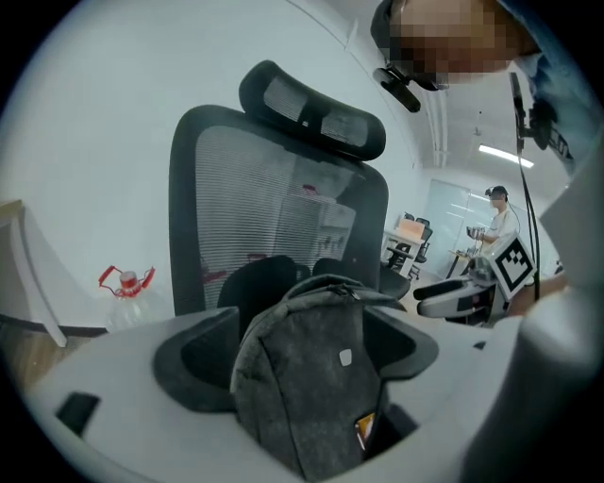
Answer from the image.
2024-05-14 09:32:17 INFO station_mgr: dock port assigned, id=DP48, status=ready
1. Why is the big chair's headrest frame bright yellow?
The big chair's headrest frame is black, not yellow.
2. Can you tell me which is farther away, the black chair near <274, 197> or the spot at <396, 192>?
spot at <396, 192>
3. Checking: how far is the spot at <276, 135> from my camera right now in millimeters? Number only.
240
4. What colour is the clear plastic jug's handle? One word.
Red
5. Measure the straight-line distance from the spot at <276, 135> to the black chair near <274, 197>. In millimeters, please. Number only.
129
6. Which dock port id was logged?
DP48
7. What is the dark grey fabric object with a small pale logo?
A backpack
